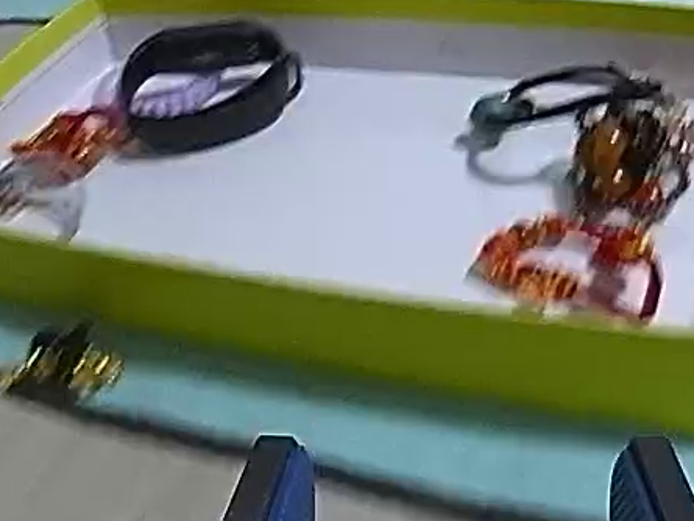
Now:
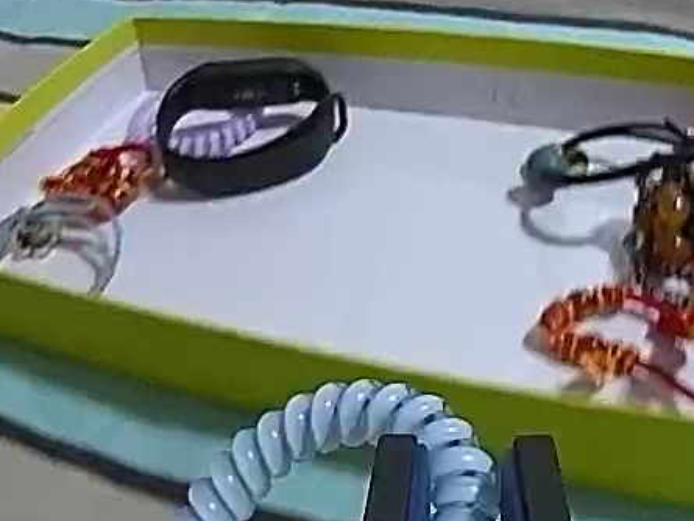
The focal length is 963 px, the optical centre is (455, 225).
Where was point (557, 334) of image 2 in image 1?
[499, 264]
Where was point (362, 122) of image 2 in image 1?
[318, 79]
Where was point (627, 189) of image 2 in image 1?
[568, 127]
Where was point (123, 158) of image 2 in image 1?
[89, 122]
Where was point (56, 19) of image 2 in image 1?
[26, 1]
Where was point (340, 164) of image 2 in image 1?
[297, 118]
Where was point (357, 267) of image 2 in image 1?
[310, 212]
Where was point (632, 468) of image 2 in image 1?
[568, 384]
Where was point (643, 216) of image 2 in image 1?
[583, 151]
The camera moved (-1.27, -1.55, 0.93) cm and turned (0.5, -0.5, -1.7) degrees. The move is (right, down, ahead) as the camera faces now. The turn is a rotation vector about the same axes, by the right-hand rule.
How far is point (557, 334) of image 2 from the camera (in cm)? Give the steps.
Match in image 1: (499, 264)
Lens distortion: small
Without the rotation = (499, 264) rotated by (-0.5, 0.5, 1.7) degrees = (506, 274)
Parallax in y = 274 − 334 = -60 px
Pixels from centre = 274 − 225 = 49 px
Depth = (focal length × move down − pixels from centre × move ahead) / parallax = (963 × (-1.55) − 49 × 0.93) / (-60) = (-1492.65 − 45.57) / (-60) = -1538.22 / (-60) = 25.6 cm
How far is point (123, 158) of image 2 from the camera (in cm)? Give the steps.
Match in image 1: (89, 122)
Lens distortion: too large to triangulate
Depth by eye ≈ 32.6 cm
